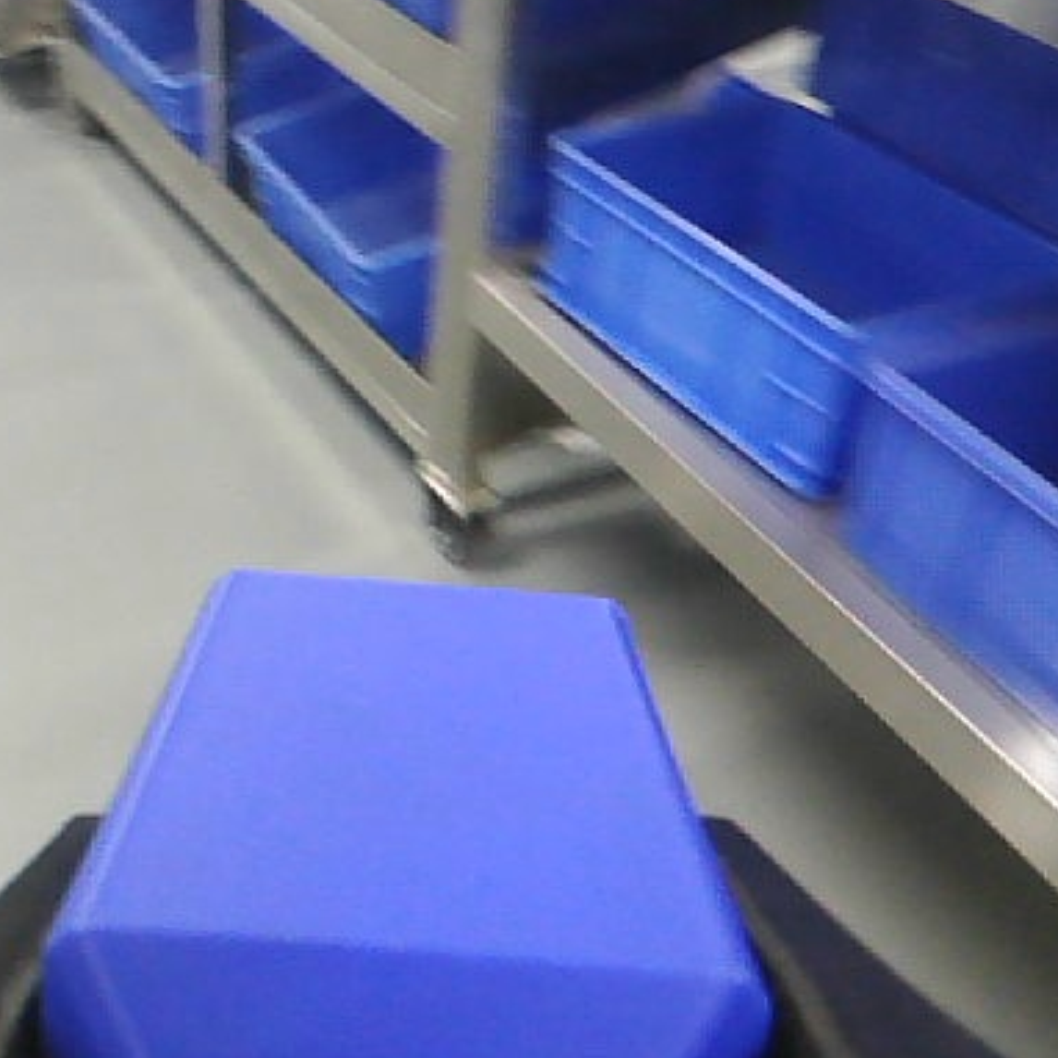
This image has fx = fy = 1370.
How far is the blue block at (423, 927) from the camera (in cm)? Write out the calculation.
Physical size ≈ 4.7 cm
Edge pixels: (56, 927), (740, 927)
Size in pixels = 740 - 56 = 684 px
Distance = focal length · physical size / size in pixels = 1370 · 4.7 / 684 = 9.4 cm
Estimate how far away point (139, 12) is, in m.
2.325
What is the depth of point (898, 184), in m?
1.362
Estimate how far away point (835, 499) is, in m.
1.181
